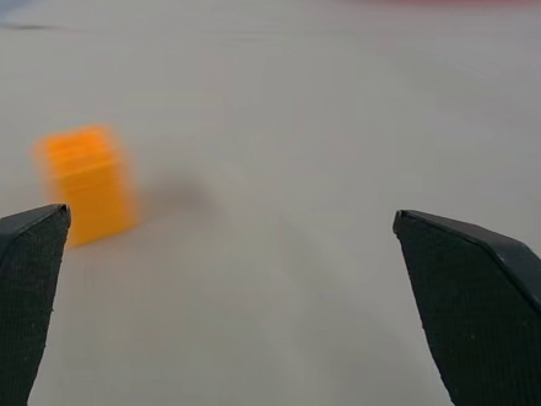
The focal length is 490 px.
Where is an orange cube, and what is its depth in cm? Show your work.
Pixel: (87, 184)
Endpoints: (72, 132), (107, 236)
Size in pixels = sqrt((107 - 72)^2 + (236 - 132)^2) = 110 px
Actual size: about 4.6 cm
Distance = focal length * actual size / size in pixels = 490 * 4.6 / 110 = 20.5 cm
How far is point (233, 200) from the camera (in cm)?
21.9
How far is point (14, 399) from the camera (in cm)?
7.1
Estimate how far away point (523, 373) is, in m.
0.06
